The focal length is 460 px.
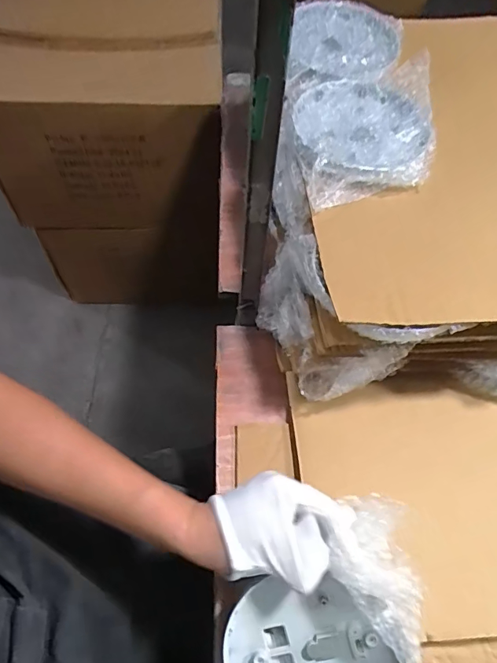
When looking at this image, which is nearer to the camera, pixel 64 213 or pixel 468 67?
pixel 468 67

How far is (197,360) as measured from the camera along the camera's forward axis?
1.195m

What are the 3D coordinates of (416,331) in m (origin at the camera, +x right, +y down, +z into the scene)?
(0.132, 0.001, 0.365)

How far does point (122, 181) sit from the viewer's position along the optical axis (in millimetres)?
928

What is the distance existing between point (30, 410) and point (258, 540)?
8.38 inches

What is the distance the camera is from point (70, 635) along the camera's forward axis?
1.285 ft

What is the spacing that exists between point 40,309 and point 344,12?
3.438 feet

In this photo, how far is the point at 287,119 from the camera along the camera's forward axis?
0.463 m

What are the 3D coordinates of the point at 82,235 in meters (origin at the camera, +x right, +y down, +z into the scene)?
(-0.380, -0.216, 1.073)

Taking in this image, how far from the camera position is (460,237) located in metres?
0.489

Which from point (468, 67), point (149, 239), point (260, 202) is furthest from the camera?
point (149, 239)

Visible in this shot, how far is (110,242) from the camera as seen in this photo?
1.090 metres

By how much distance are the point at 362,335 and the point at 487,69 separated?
400 millimetres

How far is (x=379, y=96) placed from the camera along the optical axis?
0.503 metres

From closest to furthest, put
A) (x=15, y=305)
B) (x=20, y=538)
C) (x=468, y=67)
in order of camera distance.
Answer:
(x=20, y=538) < (x=468, y=67) < (x=15, y=305)

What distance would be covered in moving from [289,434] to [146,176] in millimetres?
657

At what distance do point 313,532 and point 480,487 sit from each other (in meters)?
0.207

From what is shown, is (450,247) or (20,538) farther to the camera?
(450,247)

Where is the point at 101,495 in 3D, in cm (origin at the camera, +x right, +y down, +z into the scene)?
(-11.3, 12.7, 34.3)

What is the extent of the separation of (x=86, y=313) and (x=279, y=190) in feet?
3.022

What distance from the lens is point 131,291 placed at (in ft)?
4.036

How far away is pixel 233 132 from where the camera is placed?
665 mm

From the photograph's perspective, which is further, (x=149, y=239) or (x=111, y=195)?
(x=149, y=239)
